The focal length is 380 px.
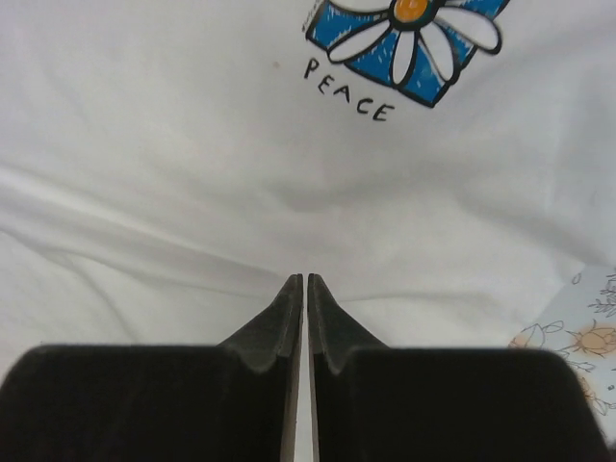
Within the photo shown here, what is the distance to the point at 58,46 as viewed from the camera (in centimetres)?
20.4

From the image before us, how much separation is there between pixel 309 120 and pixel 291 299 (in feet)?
0.36

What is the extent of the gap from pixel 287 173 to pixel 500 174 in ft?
0.34

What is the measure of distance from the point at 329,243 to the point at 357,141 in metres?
0.06

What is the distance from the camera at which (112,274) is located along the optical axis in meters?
0.23

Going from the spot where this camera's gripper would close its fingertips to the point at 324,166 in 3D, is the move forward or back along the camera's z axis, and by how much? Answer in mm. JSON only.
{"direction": "forward", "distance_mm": 45}

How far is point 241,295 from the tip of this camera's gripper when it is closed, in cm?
8.5

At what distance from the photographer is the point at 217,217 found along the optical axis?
0.707 ft

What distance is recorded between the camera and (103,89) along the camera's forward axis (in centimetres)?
20.7

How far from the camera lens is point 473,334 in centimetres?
20.8

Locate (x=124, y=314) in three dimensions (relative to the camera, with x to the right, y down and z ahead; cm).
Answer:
(-11.9, 5.1, 24.3)

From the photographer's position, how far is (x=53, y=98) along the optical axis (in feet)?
0.70

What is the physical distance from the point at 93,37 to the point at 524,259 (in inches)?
10.01

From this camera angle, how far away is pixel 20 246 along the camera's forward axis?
0.802 feet

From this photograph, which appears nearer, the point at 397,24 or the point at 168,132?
the point at 397,24

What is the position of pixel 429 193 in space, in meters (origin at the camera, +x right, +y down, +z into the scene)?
(0.061, -0.021, 0.190)

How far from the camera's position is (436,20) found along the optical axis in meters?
0.17

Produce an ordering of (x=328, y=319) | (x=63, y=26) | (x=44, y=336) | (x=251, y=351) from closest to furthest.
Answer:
(x=251, y=351) < (x=328, y=319) < (x=63, y=26) < (x=44, y=336)

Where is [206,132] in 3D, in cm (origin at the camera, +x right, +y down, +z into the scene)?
(-5.5, -5.5, 20.3)

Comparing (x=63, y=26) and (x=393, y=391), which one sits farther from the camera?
(x=63, y=26)

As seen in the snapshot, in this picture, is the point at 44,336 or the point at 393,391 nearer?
the point at 393,391

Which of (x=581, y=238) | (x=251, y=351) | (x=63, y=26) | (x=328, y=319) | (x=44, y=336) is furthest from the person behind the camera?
(x=44, y=336)

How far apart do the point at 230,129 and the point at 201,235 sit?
0.06m

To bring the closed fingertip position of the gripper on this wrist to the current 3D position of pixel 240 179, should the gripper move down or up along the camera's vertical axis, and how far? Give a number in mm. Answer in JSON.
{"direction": "up", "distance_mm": 50}

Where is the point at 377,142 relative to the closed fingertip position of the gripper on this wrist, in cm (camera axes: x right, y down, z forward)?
(3.5, -6.4, 3.6)

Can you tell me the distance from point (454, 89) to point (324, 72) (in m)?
0.06

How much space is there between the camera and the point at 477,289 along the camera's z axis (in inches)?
7.84
